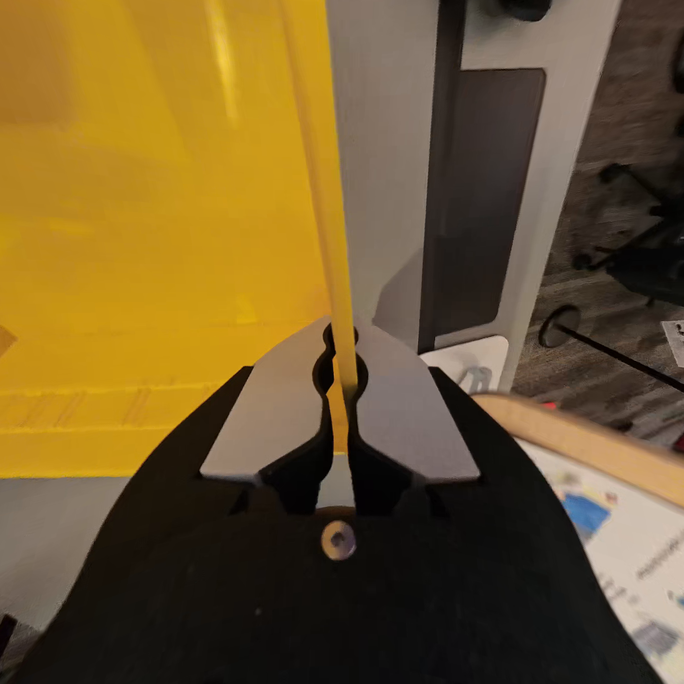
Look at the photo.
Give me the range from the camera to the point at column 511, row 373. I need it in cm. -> roughly 45.5 centimeters
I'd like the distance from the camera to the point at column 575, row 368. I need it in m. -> roughly 1.771 meters
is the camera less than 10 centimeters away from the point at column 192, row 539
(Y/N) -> Y
